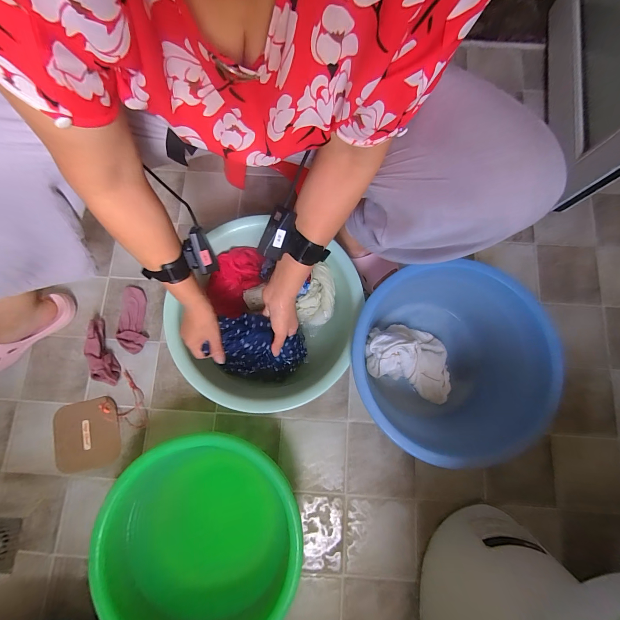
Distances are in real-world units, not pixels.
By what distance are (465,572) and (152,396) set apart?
0.718m

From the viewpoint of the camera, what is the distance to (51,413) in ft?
2.156

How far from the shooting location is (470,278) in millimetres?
584

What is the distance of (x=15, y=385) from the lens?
675 mm

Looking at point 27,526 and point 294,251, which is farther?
point 27,526

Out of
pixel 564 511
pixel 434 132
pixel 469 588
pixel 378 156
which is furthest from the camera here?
pixel 564 511

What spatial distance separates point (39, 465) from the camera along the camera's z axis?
0.632 meters

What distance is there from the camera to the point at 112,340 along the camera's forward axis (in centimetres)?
68.2

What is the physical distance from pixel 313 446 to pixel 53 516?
57.6 cm

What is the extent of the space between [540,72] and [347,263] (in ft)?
2.691

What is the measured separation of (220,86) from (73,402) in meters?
0.735

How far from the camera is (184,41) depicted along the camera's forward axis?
23.0cm

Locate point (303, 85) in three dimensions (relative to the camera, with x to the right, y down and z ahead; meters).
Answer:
(-0.005, -0.189, 0.244)

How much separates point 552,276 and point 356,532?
29.86 inches

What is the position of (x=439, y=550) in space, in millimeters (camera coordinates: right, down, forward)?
(265, 490, 590)

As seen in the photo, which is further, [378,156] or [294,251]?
[294,251]

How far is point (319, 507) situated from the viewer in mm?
631

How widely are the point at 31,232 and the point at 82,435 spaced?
44.5 centimetres

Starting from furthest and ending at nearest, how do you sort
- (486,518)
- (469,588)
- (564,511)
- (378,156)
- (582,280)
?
(582,280) → (564,511) → (486,518) → (469,588) → (378,156)

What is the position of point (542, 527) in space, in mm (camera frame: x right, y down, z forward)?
(504, 471, 628)

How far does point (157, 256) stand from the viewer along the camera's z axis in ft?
1.313

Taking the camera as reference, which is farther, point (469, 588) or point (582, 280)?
point (582, 280)

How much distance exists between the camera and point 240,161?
0.692 meters
